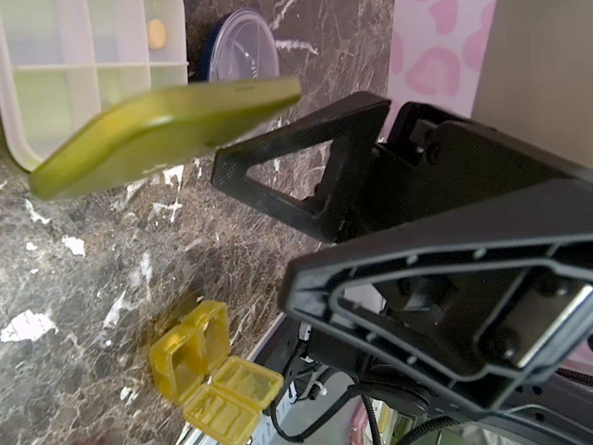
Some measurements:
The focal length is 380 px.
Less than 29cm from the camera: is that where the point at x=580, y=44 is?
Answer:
yes
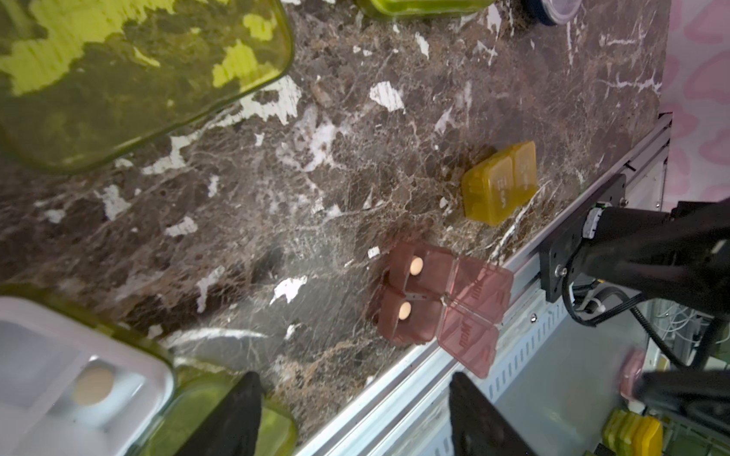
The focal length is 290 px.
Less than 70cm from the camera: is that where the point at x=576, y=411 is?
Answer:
yes
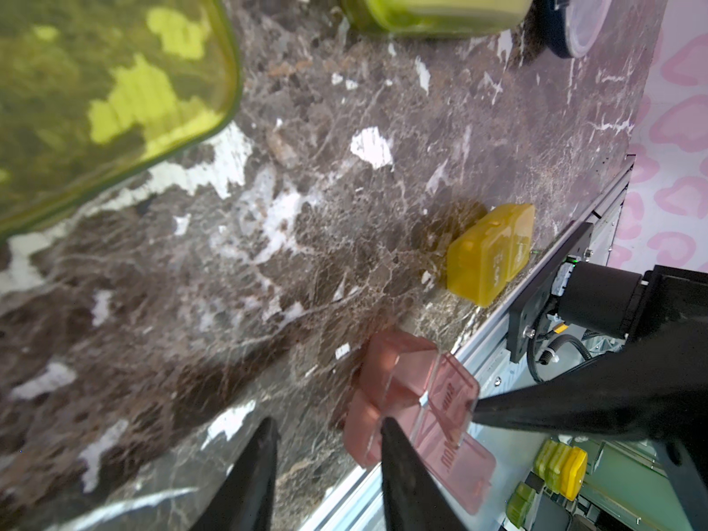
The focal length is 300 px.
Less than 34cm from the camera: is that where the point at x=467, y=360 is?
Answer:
yes
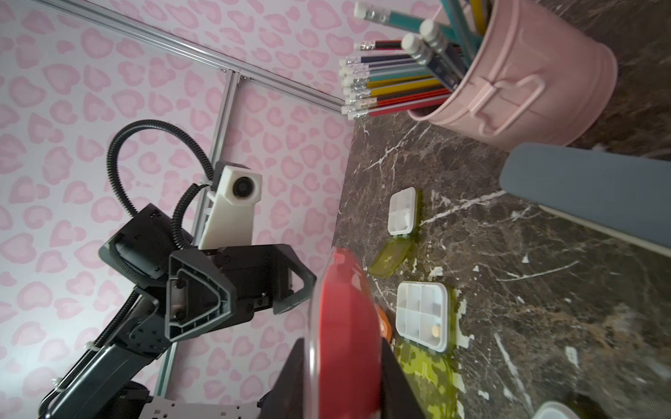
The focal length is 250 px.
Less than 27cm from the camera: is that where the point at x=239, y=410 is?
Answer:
no
